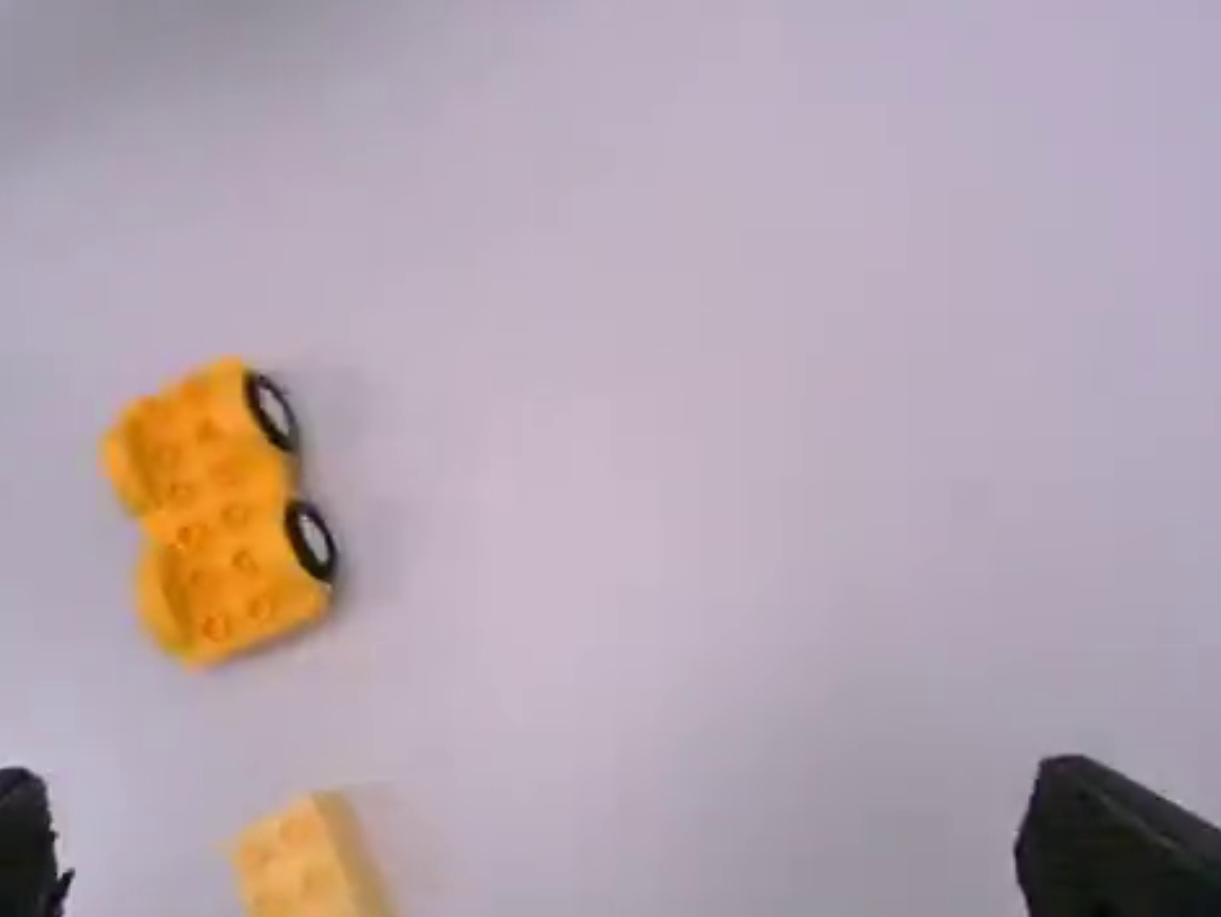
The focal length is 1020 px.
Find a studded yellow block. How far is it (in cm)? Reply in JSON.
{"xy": [310, 889], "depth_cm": 28.9}
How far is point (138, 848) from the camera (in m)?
0.324
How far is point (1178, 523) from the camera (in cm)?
28.3
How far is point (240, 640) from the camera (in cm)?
31.5
